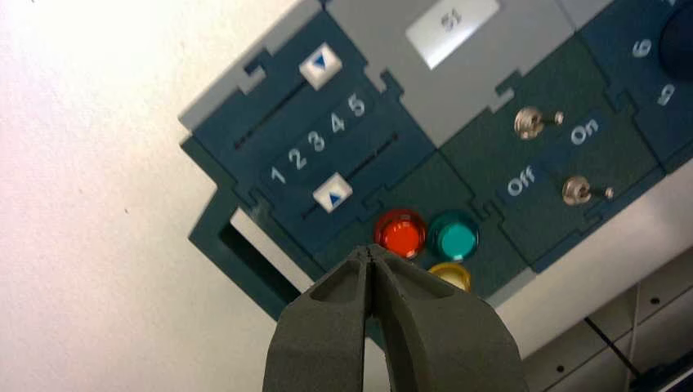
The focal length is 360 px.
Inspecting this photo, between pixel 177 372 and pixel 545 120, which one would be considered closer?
pixel 545 120

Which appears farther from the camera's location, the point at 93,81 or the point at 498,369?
the point at 93,81

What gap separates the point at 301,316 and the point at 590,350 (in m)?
0.389

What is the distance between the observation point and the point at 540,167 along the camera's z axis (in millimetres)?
211

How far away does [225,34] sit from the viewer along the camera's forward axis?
262mm

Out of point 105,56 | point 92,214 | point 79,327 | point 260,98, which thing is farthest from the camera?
point 79,327

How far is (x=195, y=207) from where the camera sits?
11.53 inches

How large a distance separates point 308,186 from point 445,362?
148mm

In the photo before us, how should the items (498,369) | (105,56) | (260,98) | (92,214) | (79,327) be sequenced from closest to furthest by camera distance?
1. (498,369)
2. (260,98)
3. (105,56)
4. (92,214)
5. (79,327)

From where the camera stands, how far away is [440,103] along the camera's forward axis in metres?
0.199

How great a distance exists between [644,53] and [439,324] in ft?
0.727

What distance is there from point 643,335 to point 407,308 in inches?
15.66

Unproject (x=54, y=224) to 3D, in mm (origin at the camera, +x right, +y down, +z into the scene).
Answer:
(-241, 23, 290)

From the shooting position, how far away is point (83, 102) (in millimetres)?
268

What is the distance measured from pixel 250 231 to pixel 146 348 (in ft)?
0.557

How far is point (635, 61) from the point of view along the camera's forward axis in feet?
0.653

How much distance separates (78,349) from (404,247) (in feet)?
1.041

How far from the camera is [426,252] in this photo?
218mm

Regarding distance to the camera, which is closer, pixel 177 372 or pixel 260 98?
pixel 260 98

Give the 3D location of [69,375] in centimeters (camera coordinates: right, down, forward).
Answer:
(-25.6, 16.5, 32.4)

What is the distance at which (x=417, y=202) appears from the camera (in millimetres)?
212

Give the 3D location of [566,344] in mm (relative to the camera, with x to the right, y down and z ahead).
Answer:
(219, 145, 347)

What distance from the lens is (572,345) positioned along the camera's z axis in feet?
1.141
